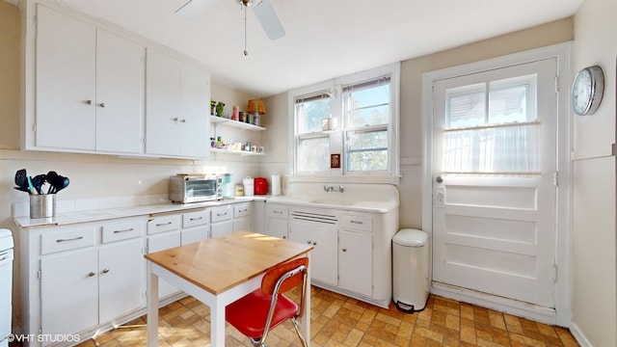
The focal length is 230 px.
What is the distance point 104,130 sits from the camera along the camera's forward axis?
6.63ft

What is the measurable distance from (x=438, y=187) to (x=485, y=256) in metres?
0.77

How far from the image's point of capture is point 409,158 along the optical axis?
263 cm

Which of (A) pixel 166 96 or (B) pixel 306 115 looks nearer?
(A) pixel 166 96

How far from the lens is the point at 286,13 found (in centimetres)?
188

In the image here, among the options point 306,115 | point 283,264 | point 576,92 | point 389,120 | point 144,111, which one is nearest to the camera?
point 283,264

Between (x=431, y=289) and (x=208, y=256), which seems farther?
(x=431, y=289)

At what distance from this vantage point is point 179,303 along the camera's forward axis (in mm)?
2336

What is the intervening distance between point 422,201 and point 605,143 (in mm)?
1339

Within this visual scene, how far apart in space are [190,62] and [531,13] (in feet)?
10.5

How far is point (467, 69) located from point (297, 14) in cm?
174

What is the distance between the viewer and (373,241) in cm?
226

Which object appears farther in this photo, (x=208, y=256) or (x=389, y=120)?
(x=389, y=120)

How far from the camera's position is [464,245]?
7.68 feet

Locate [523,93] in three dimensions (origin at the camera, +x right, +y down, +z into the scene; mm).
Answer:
(1971, -728, 2137)

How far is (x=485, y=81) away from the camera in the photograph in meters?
2.26

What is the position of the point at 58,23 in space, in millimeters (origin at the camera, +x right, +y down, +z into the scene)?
(-1905, -1141, 1778)

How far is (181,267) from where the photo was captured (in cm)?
121

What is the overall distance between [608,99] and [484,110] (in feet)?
2.64

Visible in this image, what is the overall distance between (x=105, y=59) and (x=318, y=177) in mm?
2501

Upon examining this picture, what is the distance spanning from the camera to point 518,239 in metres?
2.13

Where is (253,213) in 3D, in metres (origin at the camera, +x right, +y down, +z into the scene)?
(-0.75, 0.54, 3.17)

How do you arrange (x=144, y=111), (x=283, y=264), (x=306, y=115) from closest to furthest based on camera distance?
1. (x=283, y=264)
2. (x=144, y=111)
3. (x=306, y=115)
